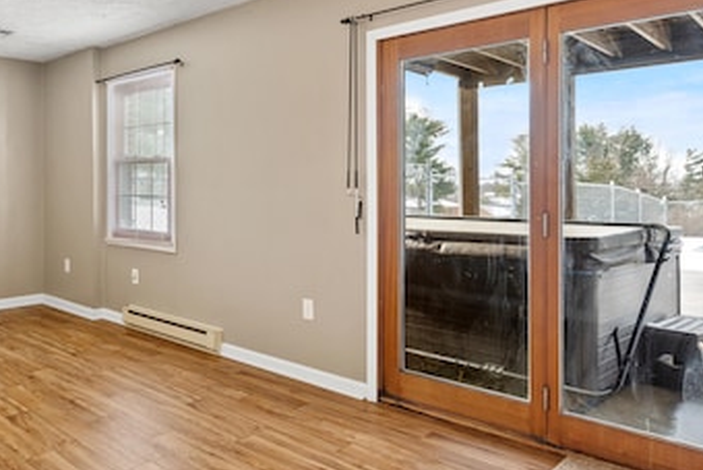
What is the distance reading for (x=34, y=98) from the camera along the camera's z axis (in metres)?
5.61

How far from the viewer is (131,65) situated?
4.84 m

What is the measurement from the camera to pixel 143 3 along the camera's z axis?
3.88 metres

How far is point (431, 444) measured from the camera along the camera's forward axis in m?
3.02

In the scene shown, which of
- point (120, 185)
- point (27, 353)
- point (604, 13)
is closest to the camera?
point (604, 13)

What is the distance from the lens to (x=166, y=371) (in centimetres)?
389

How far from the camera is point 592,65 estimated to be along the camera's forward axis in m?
2.83

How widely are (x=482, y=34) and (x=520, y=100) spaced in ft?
1.26

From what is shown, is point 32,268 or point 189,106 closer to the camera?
point 189,106

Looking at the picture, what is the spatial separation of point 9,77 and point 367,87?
3.97 metres

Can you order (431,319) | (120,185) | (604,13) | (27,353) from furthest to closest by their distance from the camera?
(120,185), (27,353), (431,319), (604,13)

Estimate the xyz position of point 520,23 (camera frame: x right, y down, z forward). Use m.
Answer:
(0.78, -1.01, 2.97)

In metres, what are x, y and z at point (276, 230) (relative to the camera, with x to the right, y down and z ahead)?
(-0.51, -0.03, 3.95)

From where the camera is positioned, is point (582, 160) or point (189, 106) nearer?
point (582, 160)

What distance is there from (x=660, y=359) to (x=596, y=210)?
2.17 ft

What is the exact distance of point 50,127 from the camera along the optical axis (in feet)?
18.5

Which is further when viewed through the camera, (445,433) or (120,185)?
(120,185)

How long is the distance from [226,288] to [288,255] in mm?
664

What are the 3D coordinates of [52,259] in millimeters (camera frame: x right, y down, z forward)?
(-2986, 251, 5692)

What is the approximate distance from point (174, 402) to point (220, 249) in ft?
4.13

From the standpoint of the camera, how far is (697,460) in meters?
2.69

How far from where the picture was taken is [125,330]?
4.89 metres

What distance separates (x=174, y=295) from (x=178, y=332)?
310 millimetres
